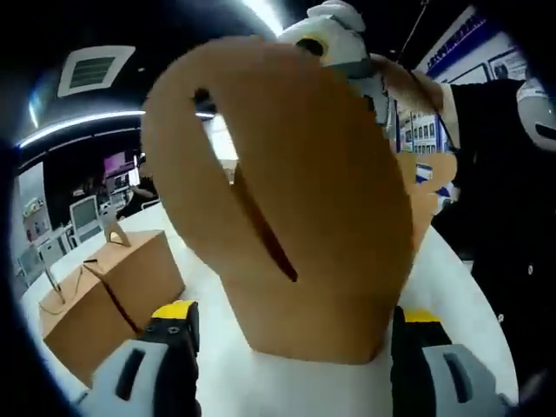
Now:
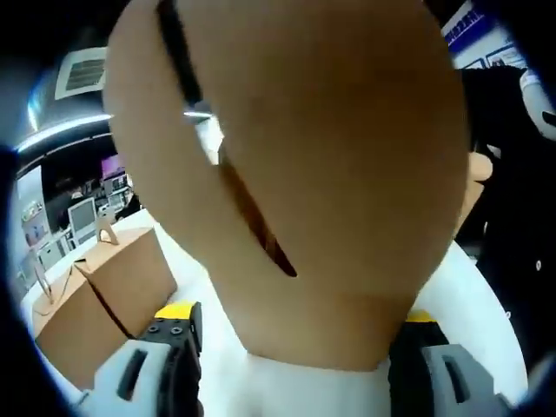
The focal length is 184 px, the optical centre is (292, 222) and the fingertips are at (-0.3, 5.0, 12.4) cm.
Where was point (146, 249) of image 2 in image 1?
[156, 251]
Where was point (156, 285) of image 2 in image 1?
[166, 285]
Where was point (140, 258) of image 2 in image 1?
[151, 260]
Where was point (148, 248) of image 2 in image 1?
[159, 250]
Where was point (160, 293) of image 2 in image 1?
[168, 293]
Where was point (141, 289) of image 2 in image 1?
[151, 289]
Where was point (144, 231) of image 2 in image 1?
[155, 234]
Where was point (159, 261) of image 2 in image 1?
[168, 263]
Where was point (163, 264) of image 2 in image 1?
[172, 265]
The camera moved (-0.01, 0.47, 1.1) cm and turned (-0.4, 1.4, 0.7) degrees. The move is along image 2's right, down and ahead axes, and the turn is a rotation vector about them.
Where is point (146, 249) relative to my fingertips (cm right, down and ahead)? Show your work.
In image 1: (156, 251)
Lens distortion: too large to triangulate
Depth by eye ≈ 14.8 cm
Right of the camera ≈ -15.5 cm
Down from the camera ≈ 2.9 cm
Offset = (right, down, depth) - fingertips = (-15.5, 2.9, 14.8) - (-0.3, 5.0, 12.4) = (-15.2, -2.1, 2.4) cm
If I closed now, would that point be between the fingertips? no
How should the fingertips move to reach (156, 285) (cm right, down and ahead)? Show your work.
In image 1: (166, 285)
Lens distortion: too large to triangulate
Depth by eye ≈ 15.6 cm
Right of the camera ≈ -15.2 cm
Down from the camera ≈ 7.1 cm
Offset = (right, down, depth) - fingertips = (-15.2, 7.1, 15.6) - (-0.3, 5.0, 12.4) = (-14.9, 2.1, 3.2) cm
If I closed now, would that point be between the fingertips? no
